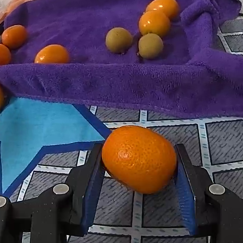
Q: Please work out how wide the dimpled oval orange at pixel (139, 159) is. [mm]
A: I'd say 37 mm.
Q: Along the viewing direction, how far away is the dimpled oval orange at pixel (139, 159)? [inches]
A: The camera is 3.7 in from the dimpled oval orange at pixel (139, 159).
